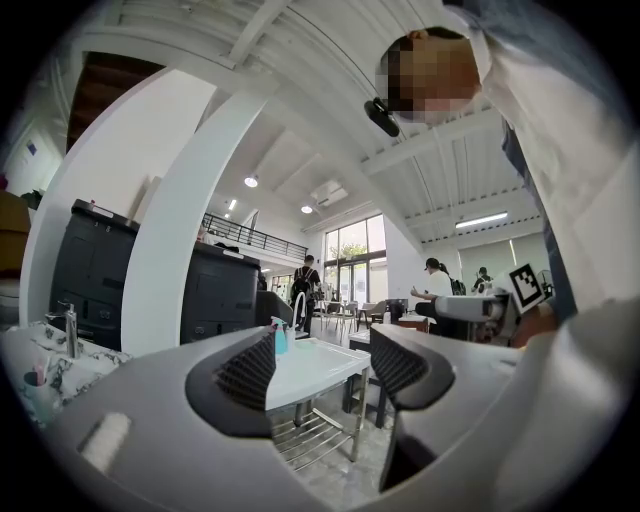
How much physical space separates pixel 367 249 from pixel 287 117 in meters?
5.227

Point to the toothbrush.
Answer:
[38,372]

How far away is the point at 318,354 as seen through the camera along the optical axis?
743 mm

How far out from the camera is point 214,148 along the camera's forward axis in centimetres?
53.7

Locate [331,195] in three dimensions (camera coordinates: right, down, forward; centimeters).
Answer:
(42.8, -241.6, 582.7)

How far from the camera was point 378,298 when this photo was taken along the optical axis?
512.1cm

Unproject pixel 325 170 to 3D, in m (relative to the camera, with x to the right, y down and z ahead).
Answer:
(0.165, -3.031, 4.961)

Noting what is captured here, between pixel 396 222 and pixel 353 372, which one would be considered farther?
pixel 396 222

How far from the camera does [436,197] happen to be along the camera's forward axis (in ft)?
7.372

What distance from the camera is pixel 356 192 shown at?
5.715 meters

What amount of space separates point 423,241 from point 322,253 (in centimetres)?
429.7

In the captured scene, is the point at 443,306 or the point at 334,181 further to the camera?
the point at 334,181

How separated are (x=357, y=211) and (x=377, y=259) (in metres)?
2.040

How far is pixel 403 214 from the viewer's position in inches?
115.52

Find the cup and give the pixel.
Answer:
(32, 393)

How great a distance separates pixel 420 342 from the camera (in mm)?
55

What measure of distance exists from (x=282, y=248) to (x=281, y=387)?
21.445ft

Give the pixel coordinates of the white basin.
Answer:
(300,378)

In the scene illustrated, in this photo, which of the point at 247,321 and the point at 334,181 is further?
the point at 334,181

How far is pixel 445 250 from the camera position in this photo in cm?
381.8
